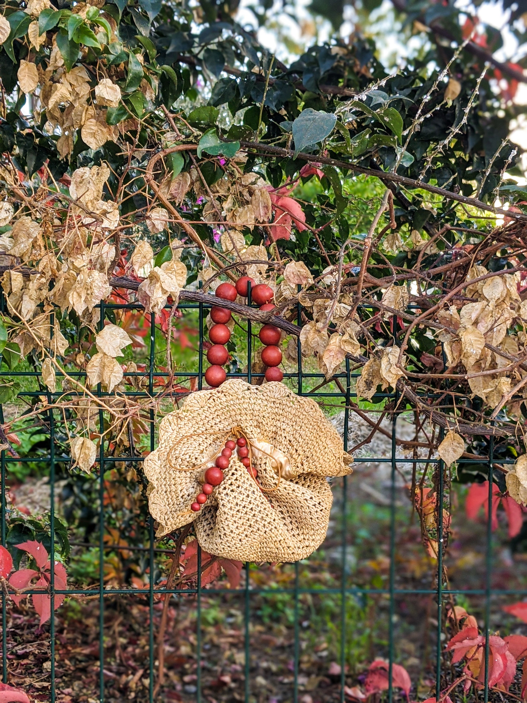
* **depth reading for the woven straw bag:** 39 inches
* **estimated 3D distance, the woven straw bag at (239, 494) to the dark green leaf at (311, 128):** 15 inches
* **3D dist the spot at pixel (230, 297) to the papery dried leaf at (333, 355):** 6 inches
